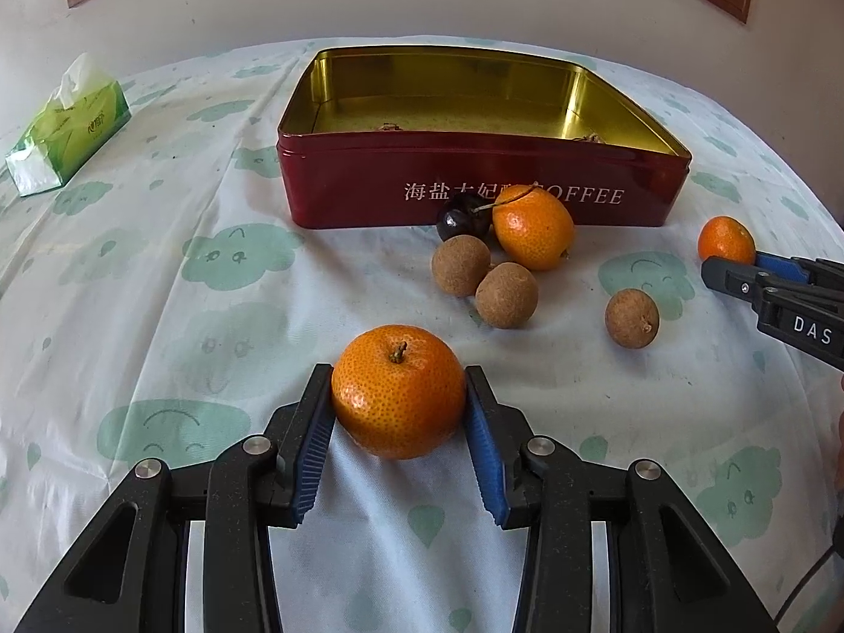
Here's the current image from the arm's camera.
Q1. The tangerine and the tin: which of them is farther from the lens?
A1. The tin.

Q2. Calculate the distance from the tin at pixel (332,184) to the oval orange fruit at pixel (532,228).
A2. Roughly 3.6 in.

Q3. Please check if the tangerine's width goes beyond 0.7 in. (Y/N)
A3. Y.

Q4. Could you estimate how far the oval orange fruit is from the camera?
A4. Roughly 5.8 in.

Q5. how far away is the dark cherry from the camera in this shot
A5. Roughly 6.2 in.

Q6. Can you estimate how far the dark cherry at pixel (457,223) is from the tangerine at pixel (398,401)?
A6. Roughly 3.5 in.

